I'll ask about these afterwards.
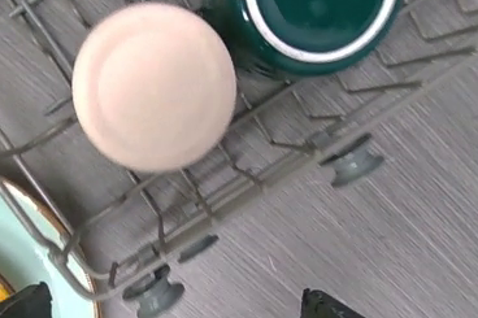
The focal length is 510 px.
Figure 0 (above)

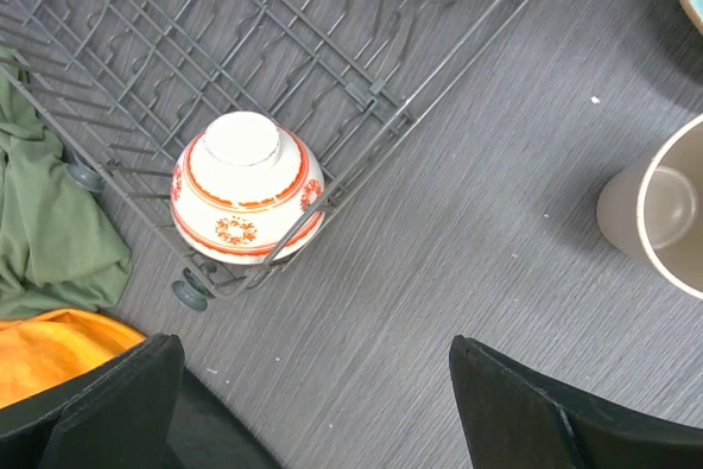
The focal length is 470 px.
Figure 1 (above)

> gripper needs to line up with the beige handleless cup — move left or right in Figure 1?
right
